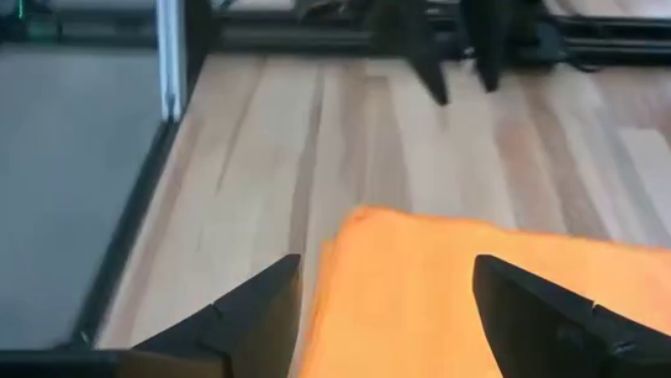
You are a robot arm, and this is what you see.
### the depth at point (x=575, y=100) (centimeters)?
42.5

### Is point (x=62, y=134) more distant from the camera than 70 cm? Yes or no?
No.

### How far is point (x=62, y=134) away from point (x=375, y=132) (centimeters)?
31.5

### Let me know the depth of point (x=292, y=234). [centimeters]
33.5

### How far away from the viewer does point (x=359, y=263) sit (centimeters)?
31.7

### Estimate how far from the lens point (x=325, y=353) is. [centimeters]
27.7

